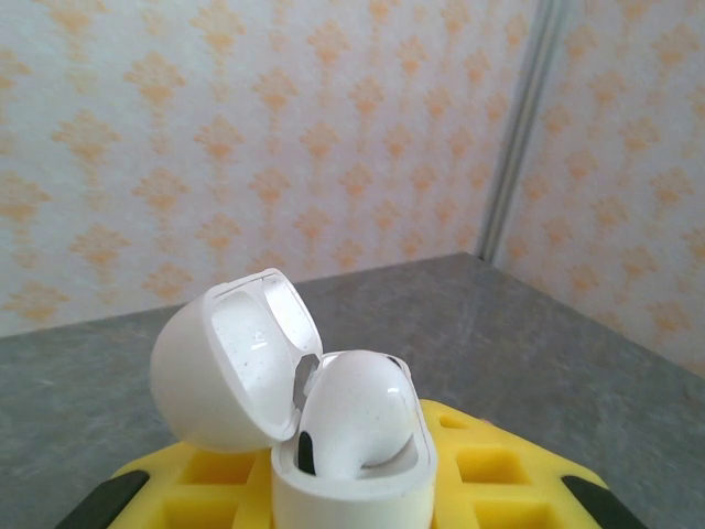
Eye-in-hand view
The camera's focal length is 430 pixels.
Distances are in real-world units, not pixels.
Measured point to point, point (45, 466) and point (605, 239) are 80.4 centimeters apart.
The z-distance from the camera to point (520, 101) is 78.6 centimeters.
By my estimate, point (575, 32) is 71.4 centimeters from the camera.
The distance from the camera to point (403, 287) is 72.0 centimeters.
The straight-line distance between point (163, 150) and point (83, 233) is 13.1 centimeters.
